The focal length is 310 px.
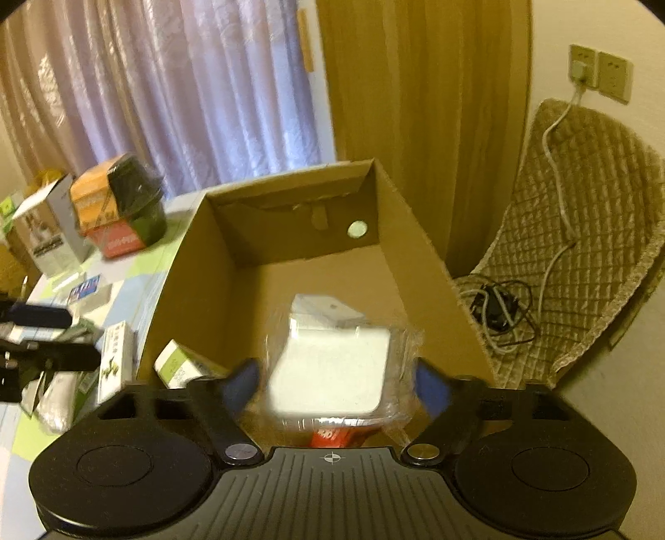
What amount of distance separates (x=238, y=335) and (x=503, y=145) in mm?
754

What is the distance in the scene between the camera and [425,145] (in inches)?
25.31

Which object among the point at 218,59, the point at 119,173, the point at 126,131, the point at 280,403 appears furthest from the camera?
the point at 126,131

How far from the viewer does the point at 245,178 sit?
1.491 metres

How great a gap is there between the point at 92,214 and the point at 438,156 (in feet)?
2.446

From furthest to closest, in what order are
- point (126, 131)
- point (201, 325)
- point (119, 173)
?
point (126, 131) > point (119, 173) > point (201, 325)

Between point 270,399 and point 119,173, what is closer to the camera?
point 270,399

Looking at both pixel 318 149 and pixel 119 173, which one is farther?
pixel 318 149

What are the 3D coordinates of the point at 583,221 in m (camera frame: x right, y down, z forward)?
(0.468, -0.124, 0.433)

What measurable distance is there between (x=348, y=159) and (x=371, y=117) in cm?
11.0

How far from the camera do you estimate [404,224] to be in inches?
10.83

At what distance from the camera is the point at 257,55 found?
3.454 ft

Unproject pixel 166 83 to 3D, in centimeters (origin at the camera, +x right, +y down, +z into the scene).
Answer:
(-76.8, -94.1, 105.0)

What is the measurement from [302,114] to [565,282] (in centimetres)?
127.1

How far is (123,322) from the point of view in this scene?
0.351m

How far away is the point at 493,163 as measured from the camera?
0.689 m

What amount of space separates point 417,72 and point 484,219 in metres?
0.467

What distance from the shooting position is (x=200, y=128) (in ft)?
4.202

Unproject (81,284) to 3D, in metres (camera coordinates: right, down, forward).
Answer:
(-0.445, -0.006, 0.419)

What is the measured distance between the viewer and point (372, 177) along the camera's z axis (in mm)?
354

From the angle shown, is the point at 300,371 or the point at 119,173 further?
the point at 119,173

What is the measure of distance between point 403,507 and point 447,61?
0.731 metres

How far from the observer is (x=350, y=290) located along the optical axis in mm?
379
